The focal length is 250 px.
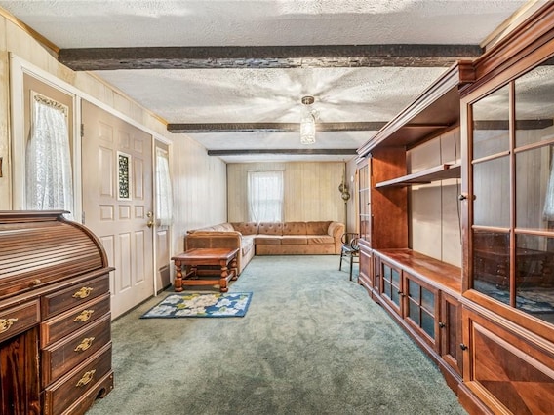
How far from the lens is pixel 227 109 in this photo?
3454mm

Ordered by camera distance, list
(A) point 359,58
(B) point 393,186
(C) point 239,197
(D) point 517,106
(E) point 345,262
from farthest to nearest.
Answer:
1. (C) point 239,197
2. (E) point 345,262
3. (B) point 393,186
4. (A) point 359,58
5. (D) point 517,106

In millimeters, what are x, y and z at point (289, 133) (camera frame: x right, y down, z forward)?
(247, -1396, 4736)

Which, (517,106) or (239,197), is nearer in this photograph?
(517,106)

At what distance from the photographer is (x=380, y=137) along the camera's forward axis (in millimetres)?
2814

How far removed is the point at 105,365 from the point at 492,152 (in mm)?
2710

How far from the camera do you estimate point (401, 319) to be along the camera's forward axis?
2386 mm

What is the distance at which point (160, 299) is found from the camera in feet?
11.4

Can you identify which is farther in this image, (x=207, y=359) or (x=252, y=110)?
(x=252, y=110)

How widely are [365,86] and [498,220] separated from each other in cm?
200

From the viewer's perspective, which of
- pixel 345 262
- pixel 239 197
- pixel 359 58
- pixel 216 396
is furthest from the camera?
pixel 239 197

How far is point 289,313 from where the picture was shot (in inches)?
114

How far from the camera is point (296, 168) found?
742 cm

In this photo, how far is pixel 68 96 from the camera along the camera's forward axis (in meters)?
2.30

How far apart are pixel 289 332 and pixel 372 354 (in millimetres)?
785

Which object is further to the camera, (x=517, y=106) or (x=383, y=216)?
(x=383, y=216)

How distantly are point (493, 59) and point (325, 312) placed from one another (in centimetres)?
265

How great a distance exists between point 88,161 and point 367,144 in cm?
314

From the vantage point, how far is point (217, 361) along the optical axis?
2.03 m

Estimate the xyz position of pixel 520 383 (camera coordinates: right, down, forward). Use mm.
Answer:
(1165, 841, 1129)

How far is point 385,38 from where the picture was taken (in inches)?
74.8

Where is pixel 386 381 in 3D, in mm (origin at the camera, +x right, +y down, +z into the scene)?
(779, 1229, 1722)

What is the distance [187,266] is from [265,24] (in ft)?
12.5
